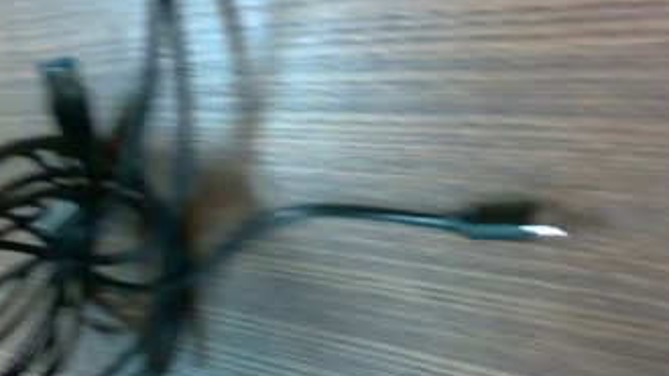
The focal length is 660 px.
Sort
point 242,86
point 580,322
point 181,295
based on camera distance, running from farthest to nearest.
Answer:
point 181,295 → point 242,86 → point 580,322

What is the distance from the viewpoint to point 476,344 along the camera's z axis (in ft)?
0.592

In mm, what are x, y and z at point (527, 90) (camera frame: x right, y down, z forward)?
(44, -23, 167)

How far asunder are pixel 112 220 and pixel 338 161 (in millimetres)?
92

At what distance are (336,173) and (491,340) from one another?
2.35 inches

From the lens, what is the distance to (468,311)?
180 mm

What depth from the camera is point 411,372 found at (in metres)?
0.190

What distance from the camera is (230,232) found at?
20.9 cm

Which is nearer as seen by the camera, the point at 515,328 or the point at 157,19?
the point at 515,328

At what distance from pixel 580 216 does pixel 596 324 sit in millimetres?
26

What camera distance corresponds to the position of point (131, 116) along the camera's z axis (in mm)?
220

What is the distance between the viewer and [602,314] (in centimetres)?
16.7

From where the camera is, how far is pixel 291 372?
0.207 metres

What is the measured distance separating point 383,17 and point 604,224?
0.240 ft

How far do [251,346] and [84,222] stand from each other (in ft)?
0.244

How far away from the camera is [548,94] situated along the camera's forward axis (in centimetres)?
16.5

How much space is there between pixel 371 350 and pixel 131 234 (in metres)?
0.094

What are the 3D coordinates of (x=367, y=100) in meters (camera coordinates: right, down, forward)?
(0.008, -0.023, 0.184)

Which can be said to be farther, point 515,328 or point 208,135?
point 208,135

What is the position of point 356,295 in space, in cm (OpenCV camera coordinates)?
(0.6, 3.1, 19.3)

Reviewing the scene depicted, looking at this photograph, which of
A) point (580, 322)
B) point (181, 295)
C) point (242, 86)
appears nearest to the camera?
point (580, 322)

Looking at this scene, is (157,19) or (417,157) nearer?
(417,157)

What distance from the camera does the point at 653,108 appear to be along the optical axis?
0.516 feet
